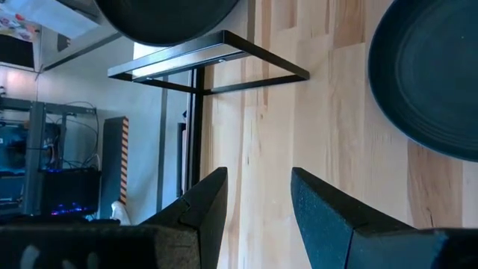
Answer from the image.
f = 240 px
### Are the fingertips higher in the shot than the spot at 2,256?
Yes.

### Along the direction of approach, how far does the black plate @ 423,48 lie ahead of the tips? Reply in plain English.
Along the tool axis, the black plate @ 423,48 sits beyond the tool tip by 17.0 centimeters.

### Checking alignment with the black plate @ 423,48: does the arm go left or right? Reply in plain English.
Relative to my fingers, the black plate @ 423,48 is on my right.

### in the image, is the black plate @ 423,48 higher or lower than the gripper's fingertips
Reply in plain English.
The black plate @ 423,48 is higher in the image.

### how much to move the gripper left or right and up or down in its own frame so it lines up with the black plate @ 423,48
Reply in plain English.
The in-plane displacement from the gripper axis to the black plate @ 423,48 amounts to 18.1 centimeters right and 5.6 centimeters up.

